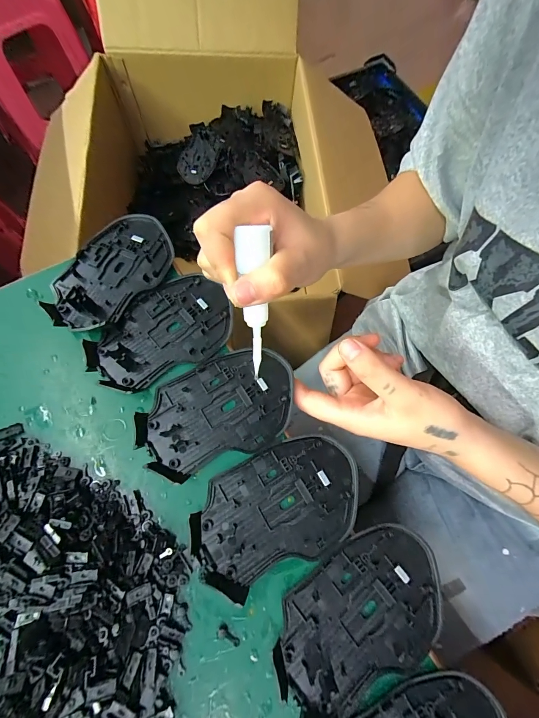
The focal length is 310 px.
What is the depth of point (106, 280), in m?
0.245
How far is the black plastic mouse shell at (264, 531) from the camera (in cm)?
20.2
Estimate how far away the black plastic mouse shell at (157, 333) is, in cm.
23.6
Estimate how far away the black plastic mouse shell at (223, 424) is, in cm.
21.8
